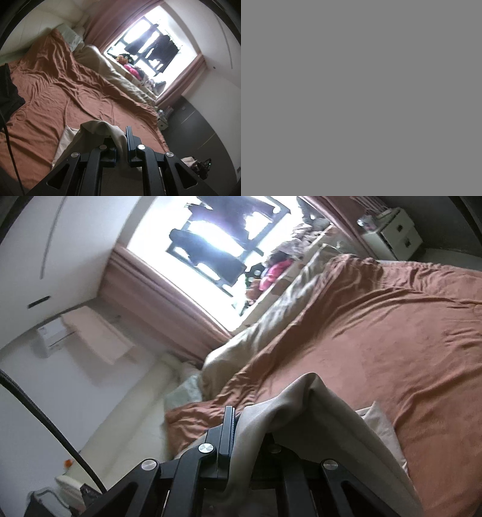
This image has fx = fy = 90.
The estimated depth of the cream garment at (96, 127) from the camera is 0.3 ft.
The camera depth at the beige duvet at (114, 71) is 4.0 ft.
From the lens, the rust-brown bedspread at (78, 84) is about 2.2 ft away.
